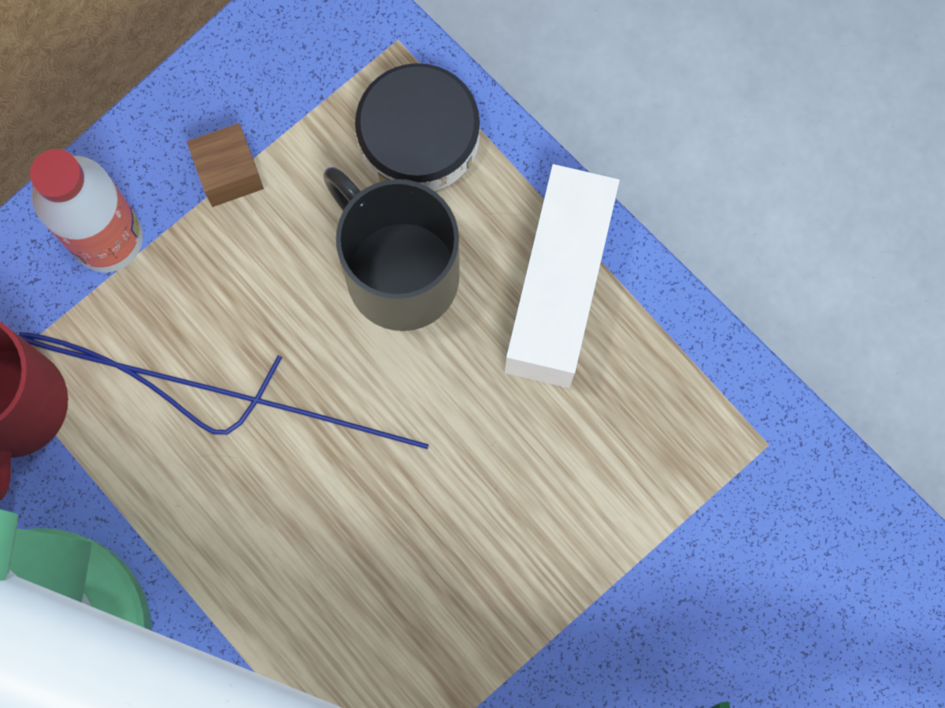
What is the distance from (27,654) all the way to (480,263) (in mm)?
490

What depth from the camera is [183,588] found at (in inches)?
45.31

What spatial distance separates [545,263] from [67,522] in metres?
0.363

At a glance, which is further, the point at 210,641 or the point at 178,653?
the point at 210,641

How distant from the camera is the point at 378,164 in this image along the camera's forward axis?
117.1 centimetres

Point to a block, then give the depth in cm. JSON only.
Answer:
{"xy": [561, 276], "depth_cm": 113.1}

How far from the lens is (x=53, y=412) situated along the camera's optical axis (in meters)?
1.138

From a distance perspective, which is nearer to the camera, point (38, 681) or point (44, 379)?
point (38, 681)

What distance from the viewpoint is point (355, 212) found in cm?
111.4

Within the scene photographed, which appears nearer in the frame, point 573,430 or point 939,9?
point 573,430

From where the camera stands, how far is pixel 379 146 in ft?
3.842

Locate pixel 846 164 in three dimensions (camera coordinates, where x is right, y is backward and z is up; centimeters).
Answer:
(40.3, -187.1, 20.5)

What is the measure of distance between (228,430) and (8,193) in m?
0.536

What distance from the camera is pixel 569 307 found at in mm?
1127

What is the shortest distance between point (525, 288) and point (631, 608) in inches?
8.83

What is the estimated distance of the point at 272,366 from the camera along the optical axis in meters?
1.175

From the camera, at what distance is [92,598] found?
43.88 inches

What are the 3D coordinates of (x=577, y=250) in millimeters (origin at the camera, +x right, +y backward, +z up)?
(69, -1134, 68)
